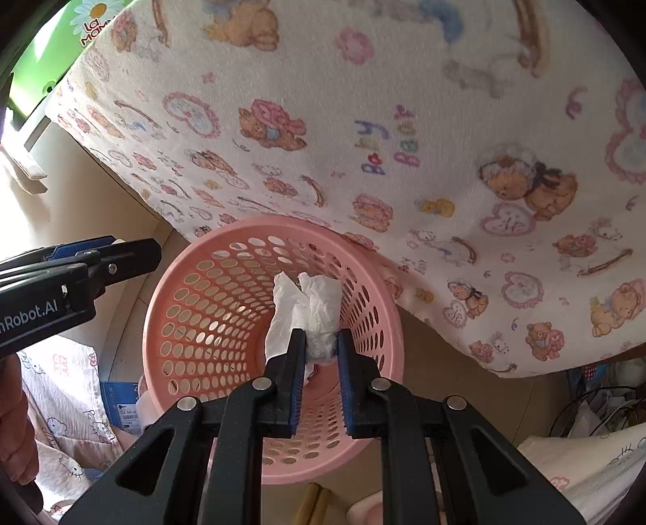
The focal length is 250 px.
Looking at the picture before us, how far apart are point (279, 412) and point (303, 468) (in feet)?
0.45

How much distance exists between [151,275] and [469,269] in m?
0.60

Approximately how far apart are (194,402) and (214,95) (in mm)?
112

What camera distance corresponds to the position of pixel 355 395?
0.07m

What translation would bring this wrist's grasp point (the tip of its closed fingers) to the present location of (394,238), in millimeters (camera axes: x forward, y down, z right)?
(32, -59, 47)

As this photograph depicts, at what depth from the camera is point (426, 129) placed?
61mm

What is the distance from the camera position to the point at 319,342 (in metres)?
0.12

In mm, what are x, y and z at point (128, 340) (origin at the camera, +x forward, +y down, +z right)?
(434, 159, -453)

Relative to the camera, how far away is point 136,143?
132 millimetres

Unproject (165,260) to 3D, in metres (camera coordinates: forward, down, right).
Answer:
(0.487, -0.027, -0.361)

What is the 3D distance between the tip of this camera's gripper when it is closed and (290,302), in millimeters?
29

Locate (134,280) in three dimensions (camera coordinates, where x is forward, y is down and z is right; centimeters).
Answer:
(44.2, 1.9, -42.5)

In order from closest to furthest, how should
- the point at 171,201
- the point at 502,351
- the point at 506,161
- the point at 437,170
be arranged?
1. the point at 506,161
2. the point at 437,170
3. the point at 502,351
4. the point at 171,201

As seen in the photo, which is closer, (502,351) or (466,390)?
(502,351)

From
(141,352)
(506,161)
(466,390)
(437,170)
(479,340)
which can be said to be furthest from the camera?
(141,352)

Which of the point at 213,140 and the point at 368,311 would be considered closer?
the point at 213,140

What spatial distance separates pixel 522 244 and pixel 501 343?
10.0 cm

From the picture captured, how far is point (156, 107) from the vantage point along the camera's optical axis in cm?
8.6

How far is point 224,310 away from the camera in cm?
31.5

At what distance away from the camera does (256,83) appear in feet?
0.21

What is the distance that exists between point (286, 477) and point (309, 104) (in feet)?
0.76

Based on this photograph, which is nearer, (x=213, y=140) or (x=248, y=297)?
(x=213, y=140)

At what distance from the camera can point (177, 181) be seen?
0.20 metres

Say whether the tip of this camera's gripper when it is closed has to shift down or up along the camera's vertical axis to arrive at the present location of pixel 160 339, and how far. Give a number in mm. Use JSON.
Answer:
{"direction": "down", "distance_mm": 36}

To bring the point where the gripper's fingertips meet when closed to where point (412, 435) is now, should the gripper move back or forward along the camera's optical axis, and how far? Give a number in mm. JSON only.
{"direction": "back", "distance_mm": 76}

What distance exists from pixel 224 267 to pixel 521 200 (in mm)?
275

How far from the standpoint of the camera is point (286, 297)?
0.457 feet
